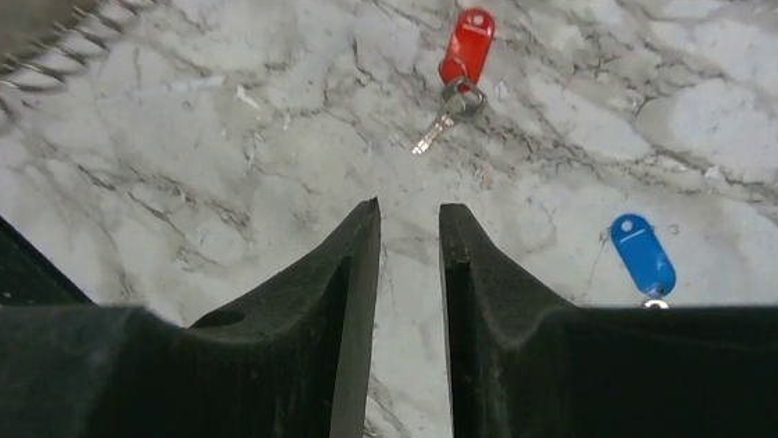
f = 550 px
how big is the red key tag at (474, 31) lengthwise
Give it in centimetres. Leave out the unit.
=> 4
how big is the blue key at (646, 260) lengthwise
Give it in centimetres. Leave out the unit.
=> 5
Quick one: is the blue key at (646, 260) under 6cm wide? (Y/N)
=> Y
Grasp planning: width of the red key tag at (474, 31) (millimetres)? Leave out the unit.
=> 22
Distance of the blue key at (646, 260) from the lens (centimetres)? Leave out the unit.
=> 30
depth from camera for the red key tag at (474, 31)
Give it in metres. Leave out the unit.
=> 0.31
